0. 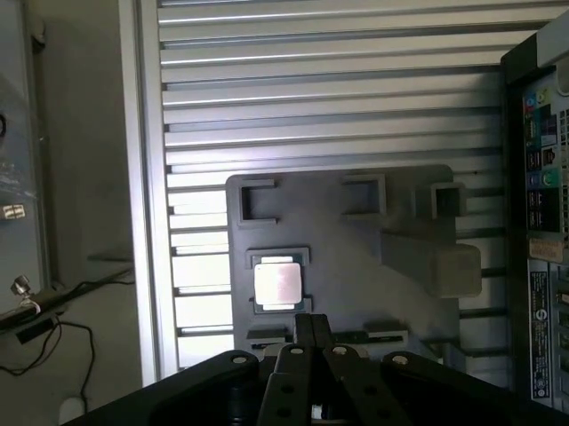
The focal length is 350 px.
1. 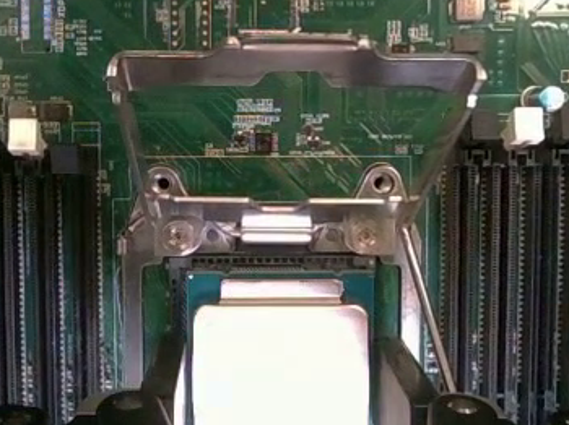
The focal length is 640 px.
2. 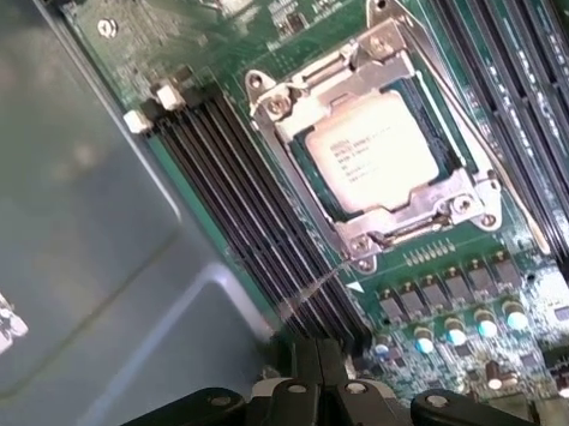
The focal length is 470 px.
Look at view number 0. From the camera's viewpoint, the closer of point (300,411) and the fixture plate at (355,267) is point (300,411).
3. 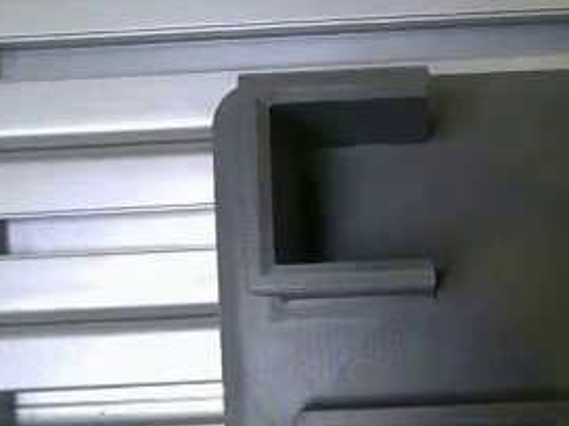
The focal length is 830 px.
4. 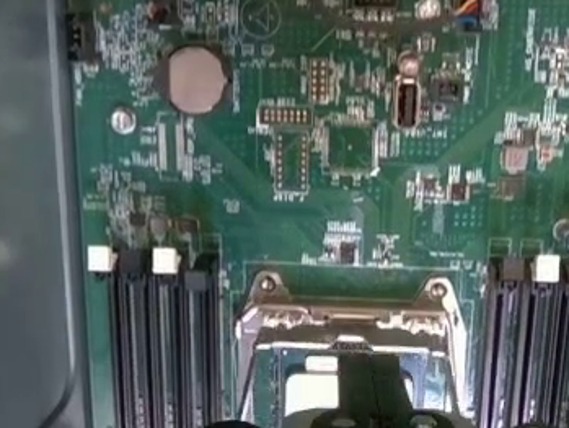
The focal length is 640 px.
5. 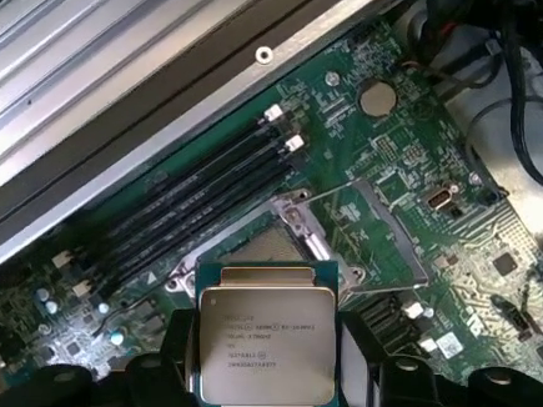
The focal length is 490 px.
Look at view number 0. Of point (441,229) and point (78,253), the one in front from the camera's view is point (441,229).
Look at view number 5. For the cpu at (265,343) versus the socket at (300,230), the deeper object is the socket.
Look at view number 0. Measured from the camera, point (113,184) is 114 cm away.
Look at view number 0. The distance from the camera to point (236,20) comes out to 33 cm.
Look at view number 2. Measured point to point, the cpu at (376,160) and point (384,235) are 3 cm apart.
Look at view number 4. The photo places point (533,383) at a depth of 21 cm.
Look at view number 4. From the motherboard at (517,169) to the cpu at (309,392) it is 10 cm.
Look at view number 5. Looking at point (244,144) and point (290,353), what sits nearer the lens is point (290,353).
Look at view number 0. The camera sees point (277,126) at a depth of 33 cm.
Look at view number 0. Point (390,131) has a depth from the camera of 33 cm.
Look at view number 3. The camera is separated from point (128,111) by 20 cm.
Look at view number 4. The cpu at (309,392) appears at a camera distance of 22 cm.
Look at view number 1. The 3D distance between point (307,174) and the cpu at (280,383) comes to 5 cm.
